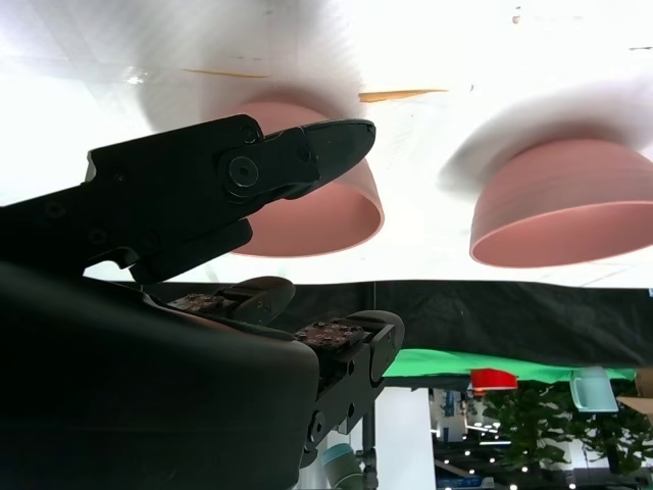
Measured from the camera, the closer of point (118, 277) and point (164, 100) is point (164, 100).
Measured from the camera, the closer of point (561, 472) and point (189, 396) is point (189, 396).
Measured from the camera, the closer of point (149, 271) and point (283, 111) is point (149, 271).
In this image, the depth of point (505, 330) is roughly 34.3 in.
